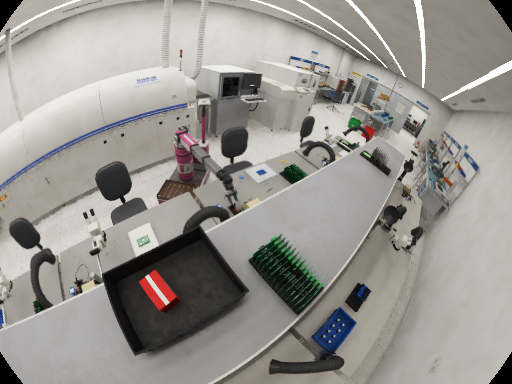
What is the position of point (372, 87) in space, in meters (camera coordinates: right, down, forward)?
(9.114, -8.176, 10.531)

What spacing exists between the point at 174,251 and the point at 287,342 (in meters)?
0.92

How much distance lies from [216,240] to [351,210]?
1.00 metres

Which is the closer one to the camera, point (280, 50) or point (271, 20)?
point (271, 20)

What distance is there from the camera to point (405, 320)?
1.43 metres

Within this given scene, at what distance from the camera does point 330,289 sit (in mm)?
1184

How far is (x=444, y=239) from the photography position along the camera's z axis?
6.064 feet

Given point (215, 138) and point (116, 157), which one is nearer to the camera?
point (116, 157)

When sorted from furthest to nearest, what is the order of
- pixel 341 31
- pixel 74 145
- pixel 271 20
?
pixel 271 20 → pixel 341 31 → pixel 74 145

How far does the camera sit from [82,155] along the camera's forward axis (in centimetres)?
178.2

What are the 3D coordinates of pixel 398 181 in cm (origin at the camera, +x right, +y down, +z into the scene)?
(252.7, -18.6, 253.3)

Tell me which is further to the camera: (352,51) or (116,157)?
(352,51)

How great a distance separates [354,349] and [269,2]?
576.9 centimetres

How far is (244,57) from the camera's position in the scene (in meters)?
4.57

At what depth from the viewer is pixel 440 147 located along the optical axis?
16.084 feet

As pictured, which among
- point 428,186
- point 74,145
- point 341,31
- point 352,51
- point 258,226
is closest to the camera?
point 258,226

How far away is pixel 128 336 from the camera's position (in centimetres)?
42.4

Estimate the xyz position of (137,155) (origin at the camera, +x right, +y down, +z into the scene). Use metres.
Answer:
(-1.959, -0.603, 2.525)

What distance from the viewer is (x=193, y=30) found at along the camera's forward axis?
3.10 meters

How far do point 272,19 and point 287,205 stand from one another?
6.30 metres

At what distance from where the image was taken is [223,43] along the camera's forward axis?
384.9 centimetres

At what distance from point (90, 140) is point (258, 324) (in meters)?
2.96

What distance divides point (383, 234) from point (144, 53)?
5586 millimetres
